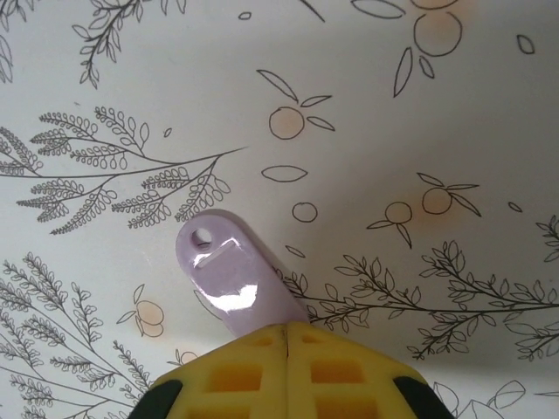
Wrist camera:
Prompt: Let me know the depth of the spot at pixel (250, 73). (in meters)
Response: 0.080 m.

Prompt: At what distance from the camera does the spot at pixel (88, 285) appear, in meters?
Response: 0.110 m.

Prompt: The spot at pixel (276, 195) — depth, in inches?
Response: 3.5 in.

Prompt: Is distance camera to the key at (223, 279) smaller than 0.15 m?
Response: Yes.

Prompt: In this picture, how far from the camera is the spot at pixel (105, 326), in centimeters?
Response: 11.4 cm.

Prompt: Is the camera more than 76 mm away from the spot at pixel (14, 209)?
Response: Yes.

